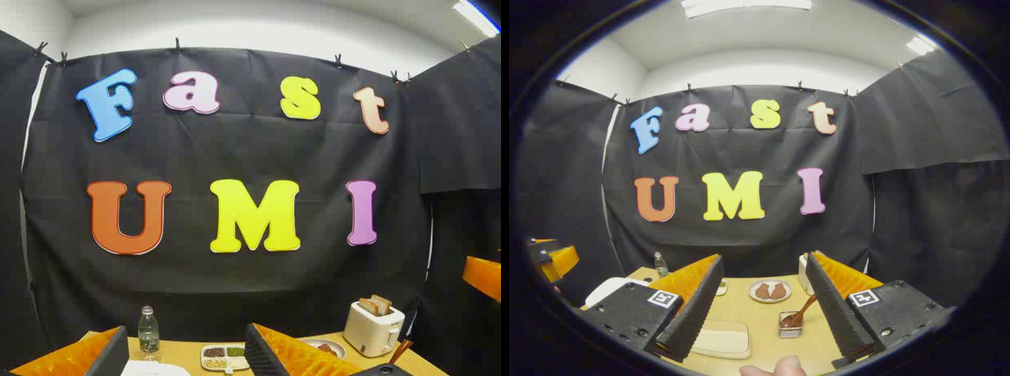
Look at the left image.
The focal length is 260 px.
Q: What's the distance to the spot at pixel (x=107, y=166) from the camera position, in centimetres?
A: 85.6 centimetres.
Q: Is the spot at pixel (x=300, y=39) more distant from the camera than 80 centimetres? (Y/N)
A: Y.
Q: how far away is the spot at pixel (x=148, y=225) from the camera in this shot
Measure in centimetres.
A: 85.2 centimetres.
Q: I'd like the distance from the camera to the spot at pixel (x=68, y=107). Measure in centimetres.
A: 84.0 centimetres.
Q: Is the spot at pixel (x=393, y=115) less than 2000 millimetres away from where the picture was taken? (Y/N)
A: Y.
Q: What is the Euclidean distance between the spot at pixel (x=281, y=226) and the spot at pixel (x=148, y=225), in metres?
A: 0.485 metres.
